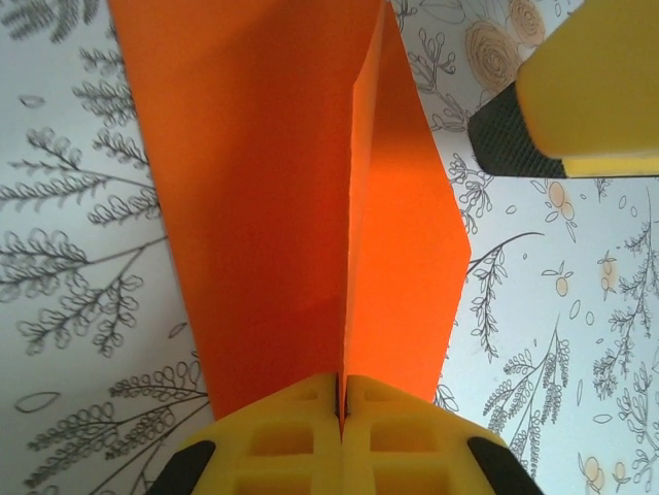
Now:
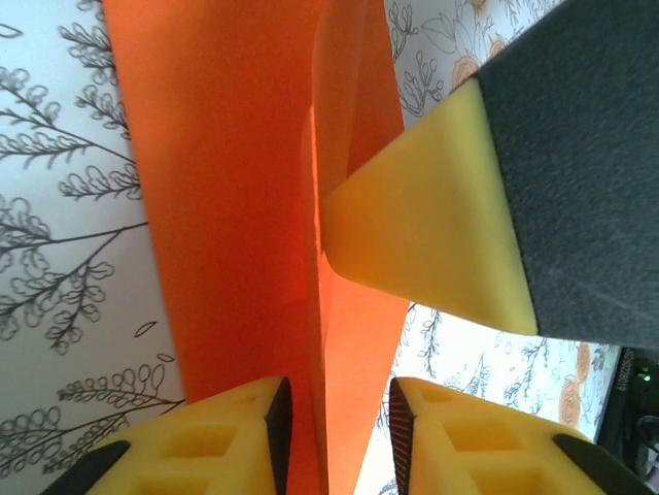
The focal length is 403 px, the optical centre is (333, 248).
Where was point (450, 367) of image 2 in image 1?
[516, 344]
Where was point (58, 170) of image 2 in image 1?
[86, 204]
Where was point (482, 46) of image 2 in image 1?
[498, 8]
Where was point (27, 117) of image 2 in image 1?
[56, 165]
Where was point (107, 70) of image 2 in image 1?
[115, 114]
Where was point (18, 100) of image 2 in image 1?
[48, 153]
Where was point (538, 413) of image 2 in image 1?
[647, 389]
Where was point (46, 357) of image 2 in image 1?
[96, 360]
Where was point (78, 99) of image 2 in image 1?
[95, 142]
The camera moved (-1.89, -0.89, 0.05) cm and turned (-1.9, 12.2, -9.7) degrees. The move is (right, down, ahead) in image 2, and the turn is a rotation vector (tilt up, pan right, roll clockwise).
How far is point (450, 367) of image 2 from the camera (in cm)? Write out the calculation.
Match in image 1: (516, 344)
Lens distortion: small
With the camera's turn undone = (516, 344) rotated by (1.9, -12.2, 9.7) degrees = (404, 345)
Parallax in x = 404 - 450 = -46 px
Pixels from centre = 404 - 333 = 71 px
Depth = (focal length × move right - pixels from centre × move ahead) / parallax = (403 × (-1.89) - 71 × 0.05) / (-46) = (-761.67 - 3.55) / (-46) = -765.22 / (-46) = 16.6 cm
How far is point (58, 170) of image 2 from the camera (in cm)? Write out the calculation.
Match in image 1: (86, 204)
Lens distortion: small
With the camera's turn undone = (86, 204) rotated by (1.9, -12.2, 9.7) degrees = (-39, 125)
Parallax in x = -39 - 58 = -97 px
Pixels from centre = -39 - 333 = -372 px
Depth = (focal length × move right - pixels from centre × move ahead) / parallax = (403 × (-1.89) - (-372) × 0.05) / (-97) = (-761.67 - (-18.6)) / (-97) = -743.07 / (-97) = 7.7 cm
